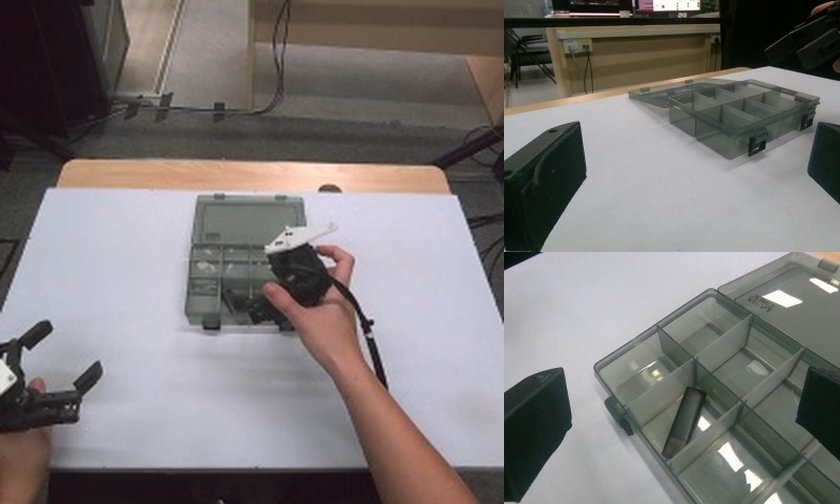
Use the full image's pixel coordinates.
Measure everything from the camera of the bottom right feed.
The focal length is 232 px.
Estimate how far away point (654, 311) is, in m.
0.27
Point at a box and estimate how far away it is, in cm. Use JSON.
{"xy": [719, 358], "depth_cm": 20.4}
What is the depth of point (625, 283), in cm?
30.1
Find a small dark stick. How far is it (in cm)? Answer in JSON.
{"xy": [685, 422], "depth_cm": 18.3}
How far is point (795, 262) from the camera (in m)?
0.27
